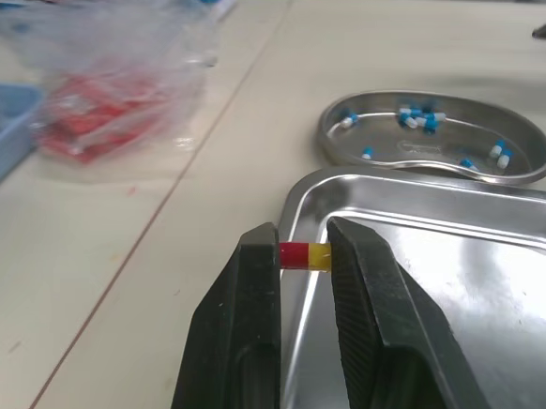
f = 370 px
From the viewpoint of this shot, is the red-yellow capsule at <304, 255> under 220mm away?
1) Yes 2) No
1
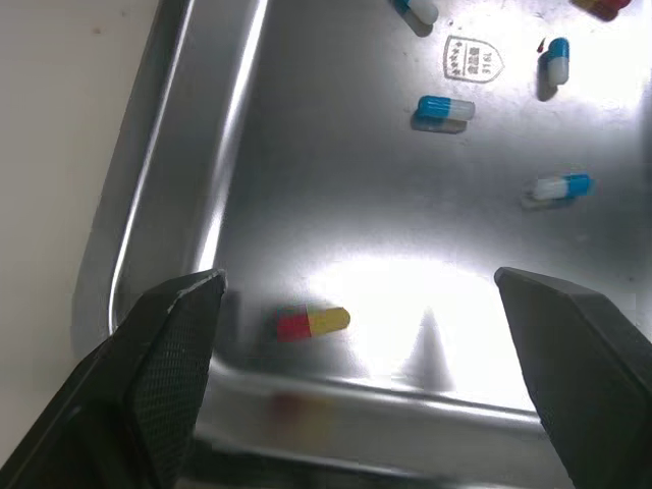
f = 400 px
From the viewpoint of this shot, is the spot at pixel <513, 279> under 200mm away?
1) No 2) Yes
2
